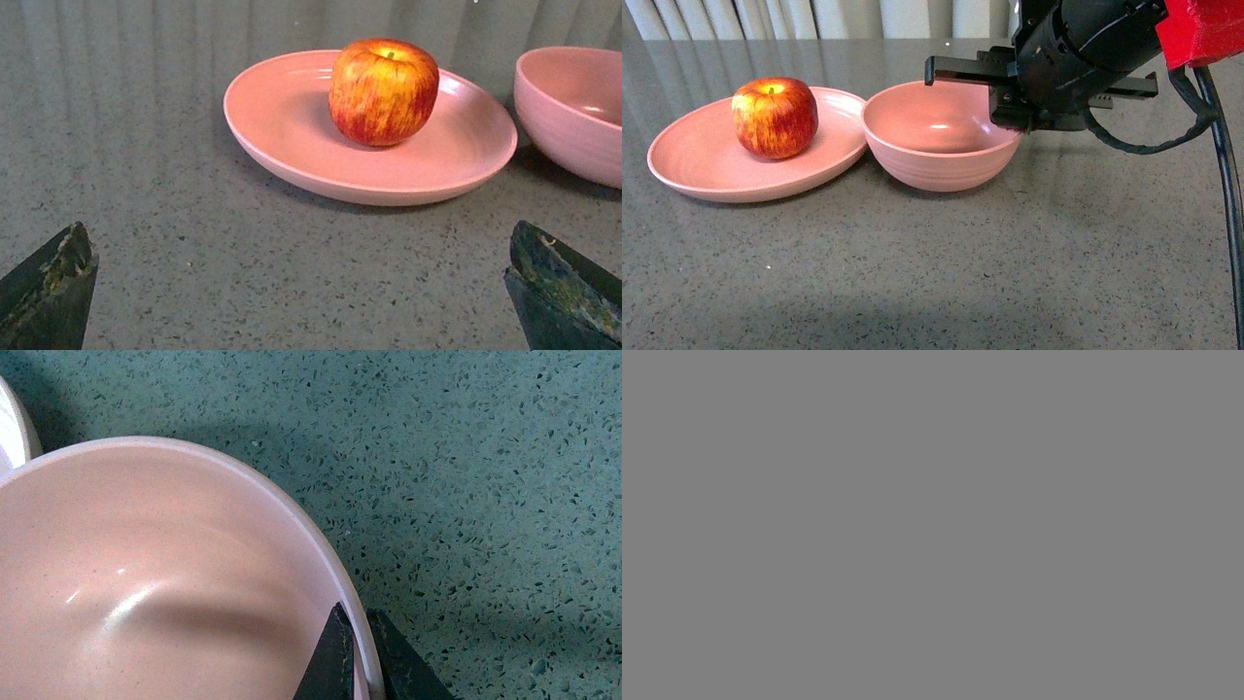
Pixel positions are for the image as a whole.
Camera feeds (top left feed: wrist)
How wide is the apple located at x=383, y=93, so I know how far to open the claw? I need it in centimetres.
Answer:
Looks like 6 cm.
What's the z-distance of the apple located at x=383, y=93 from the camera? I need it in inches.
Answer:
Estimated at 12 in.
